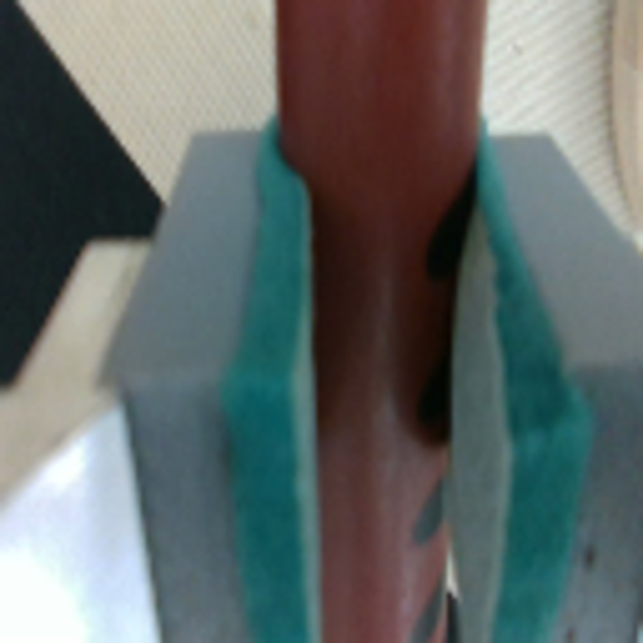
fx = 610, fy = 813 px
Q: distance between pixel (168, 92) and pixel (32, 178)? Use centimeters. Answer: The estimated distance from pixel (32, 178) to pixel (168, 92) is 3.1 cm.
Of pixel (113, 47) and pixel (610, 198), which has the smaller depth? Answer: Between pixel (113, 47) and pixel (610, 198), the lens is nearest to pixel (113, 47).
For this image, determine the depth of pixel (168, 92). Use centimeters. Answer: The distance from the camera to pixel (168, 92) is 12.5 cm.
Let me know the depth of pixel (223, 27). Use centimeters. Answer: The camera depth at pixel (223, 27) is 12.2 cm.
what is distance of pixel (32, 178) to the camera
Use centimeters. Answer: From the look of it, pixel (32, 178) is 12.7 cm from the camera.
